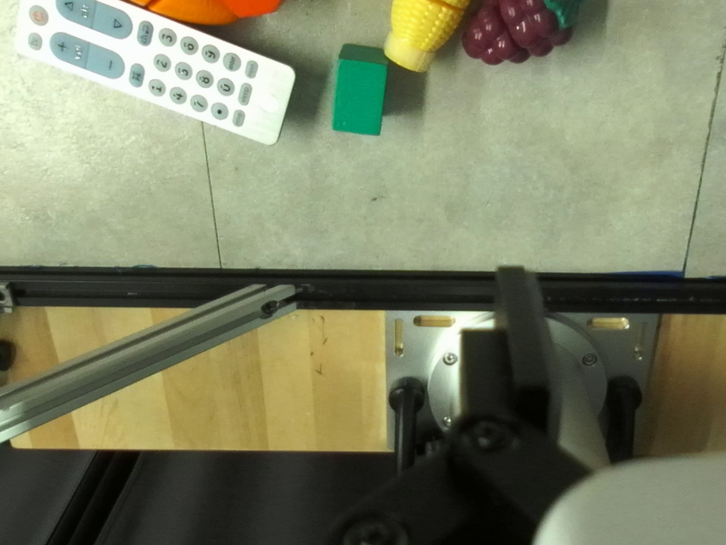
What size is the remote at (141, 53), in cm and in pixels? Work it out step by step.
True size ≈ 14.9 cm
Endpoints: (20, 7), (285, 109)
Apparent size = √((285 - 20)² + (109 - 7)²) = 284 px
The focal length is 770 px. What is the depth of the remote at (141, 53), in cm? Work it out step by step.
Depth = focal length × true size / apparent size = 770 × 14.9 / 284 = 40.4 cm
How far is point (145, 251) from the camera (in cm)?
50.5
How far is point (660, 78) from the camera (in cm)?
45.0
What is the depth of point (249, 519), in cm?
108.0
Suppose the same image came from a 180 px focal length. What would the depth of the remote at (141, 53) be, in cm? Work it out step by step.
Depth = focal length × true size / apparent size = 180 × 14.9 / 284 = 9.4 cm
